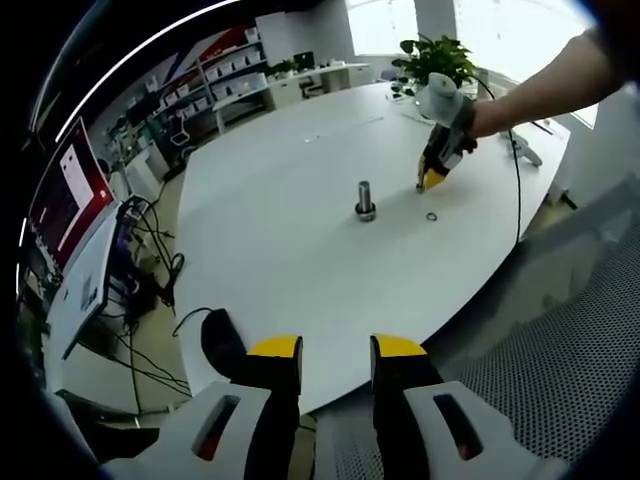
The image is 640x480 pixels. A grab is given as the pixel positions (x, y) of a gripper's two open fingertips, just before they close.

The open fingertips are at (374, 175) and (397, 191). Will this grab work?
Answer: No

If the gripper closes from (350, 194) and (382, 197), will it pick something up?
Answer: Yes

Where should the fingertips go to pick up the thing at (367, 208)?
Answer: [[345, 200], [383, 196]]

